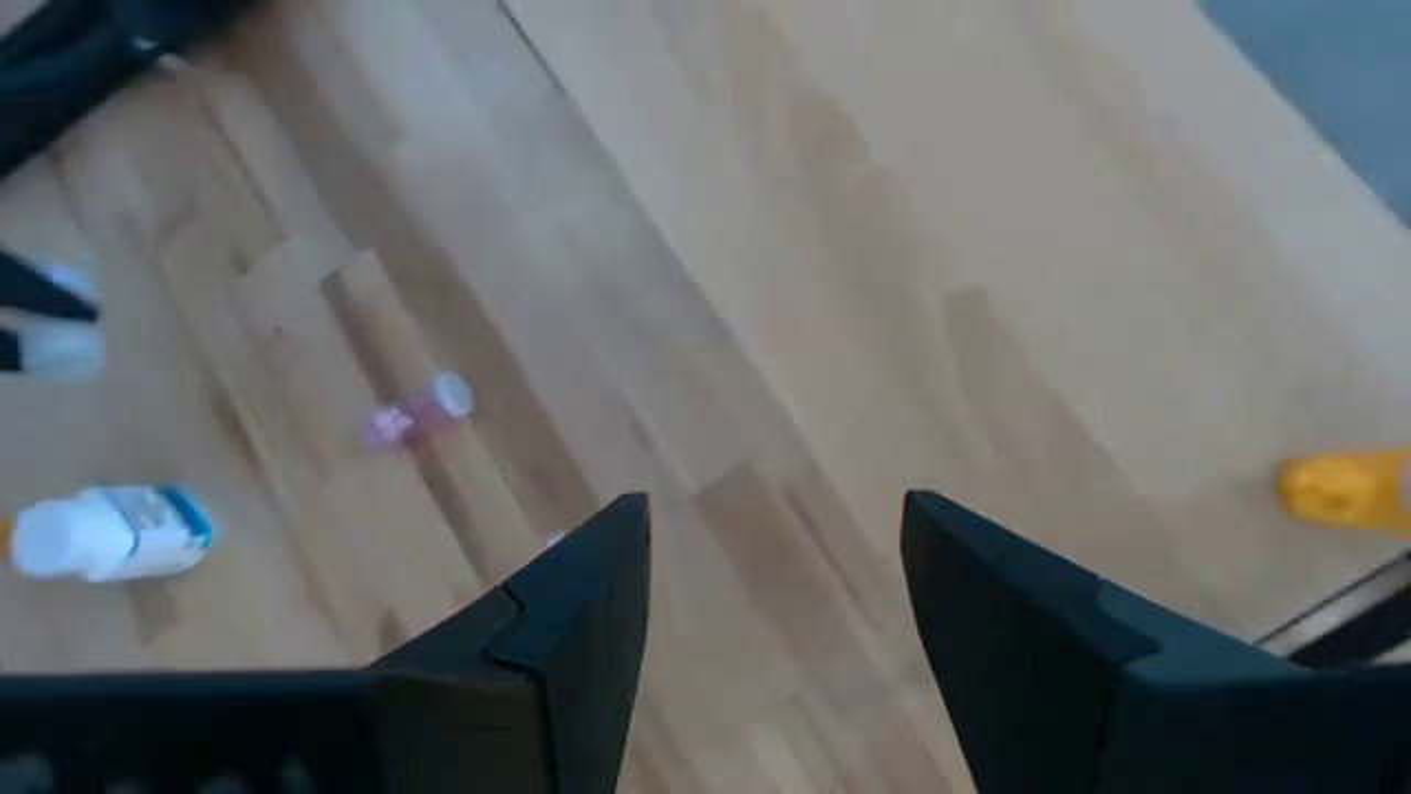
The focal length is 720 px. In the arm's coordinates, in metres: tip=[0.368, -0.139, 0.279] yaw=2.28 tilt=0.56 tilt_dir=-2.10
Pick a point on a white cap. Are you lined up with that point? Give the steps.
White cap: at (453, 393)
Going straight down, the gripper lands at: (849, 521)
Offset right in the image ≈ -0.225 m
Offset up in the image ≈ 0.071 m
Image right, in the arm's axes = (cos(yaw), sin(yaw)) = (cos(2.28), sin(2.28)) = (-0.651, 0.759)
Image up, in the arm's axes = (-sin(yaw), cos(yaw)) = (-0.759, -0.651)
Move = offset right · image right + offset up · image up = -0.225 · (-0.651, 0.759) + 0.071 · (-0.759, -0.651) = (0.093, -0.217) m
Goal = tip + move = (0.368, -0.139) + (0.093, -0.217) = (0.461, -0.356) m
Length of the move = √(0.093² + (-0.217)²) = 0.236 m
Lined up (within 0.02 m)? 0.236 ≥ 0.02, so no
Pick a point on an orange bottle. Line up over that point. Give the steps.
Orange bottle: at (1345, 488)
Going straight down, the gripper lands at: (849, 521)
Offset right in the image ≈ 0.147 m
Offset up in the image ≈ 0.010 m
Image right, in the arm's axes = (cos(yaw), sin(yaw)) = (cos(2.28), sin(2.28)) = (-0.651, 0.759)
Image up, in the arm's axes = (-sin(yaw), cos(yaw)) = (-0.759, -0.651)
Move = offset right · image right + offset up · image up = 0.147 · (-0.651, 0.759) + 0.010 · (-0.759, -0.651) = (-0.103, 0.105) m
Goal = tip + move = (0.368, -0.139) + (-0.103, 0.105) = (0.265, -0.034) m
Length of the move = √((-0.103)² + 0.105²) = 0.147 m
Already lined up (within 0.02 m)? 0.147 ≥ 0.02, so no
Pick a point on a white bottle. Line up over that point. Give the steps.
White bottle: at (115, 532)
Going straight down, the gripper lands at: (849, 521)
Offset right in the image ≈ -0.391 m
Offset up in the image ≈ -0.009 m
Image right, in the arm's axes = (cos(yaw), sin(yaw)) = (cos(2.28), sin(2.28)) = (-0.651, 0.759)
Image up, in the arm's axes = (-sin(yaw), cos(yaw)) = (-0.759, -0.651)
Move = offset right · image right + offset up · image up = -0.391 · (-0.651, 0.759) + (-0.009) · (-0.759, -0.651) = (0.261, -0.291) m
Goal = tip + move = (0.368, -0.139) + (0.261, -0.291) = (0.629, -0.430) m
Length of the move = √(0.261² + (-0.291)²) = 0.391 m
Already lined up (within 0.02 m)? 0.391 ≥ 0.02, so no
